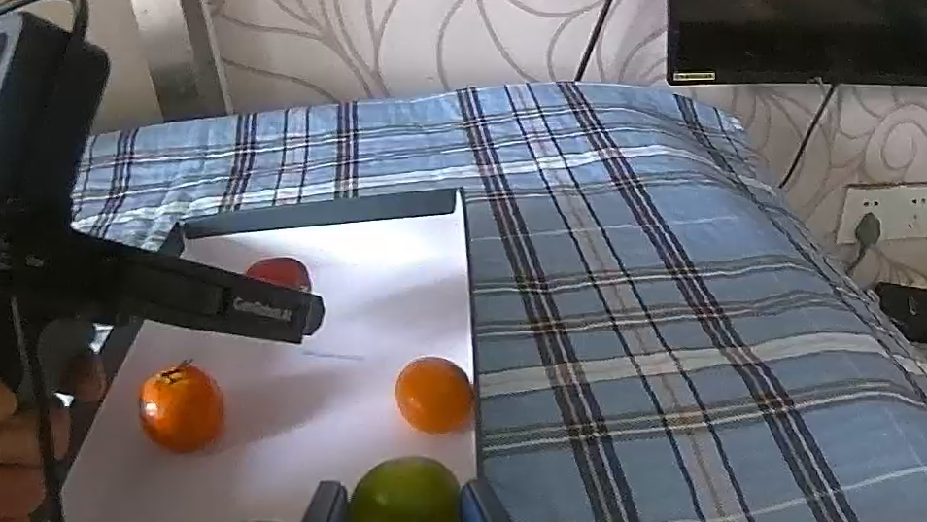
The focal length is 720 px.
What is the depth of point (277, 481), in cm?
29.4
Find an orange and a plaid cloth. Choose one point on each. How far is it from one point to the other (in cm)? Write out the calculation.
Orange: at (433, 393), depth ≈ 28.9 cm
Plaid cloth: at (681, 370), depth ≈ 31.3 cm
Gap in the image plane ≈ 11.6 cm
Depth gap = 31.3 − 28.9 = 2.4 cm
Distance = √(gap in the image plane² + depth gap²) = √(11.6² + 2.4²) = 11.8 cm
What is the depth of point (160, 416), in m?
0.299
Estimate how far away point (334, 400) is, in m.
0.330
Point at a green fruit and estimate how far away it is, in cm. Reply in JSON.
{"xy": [406, 498], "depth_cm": 13.8}
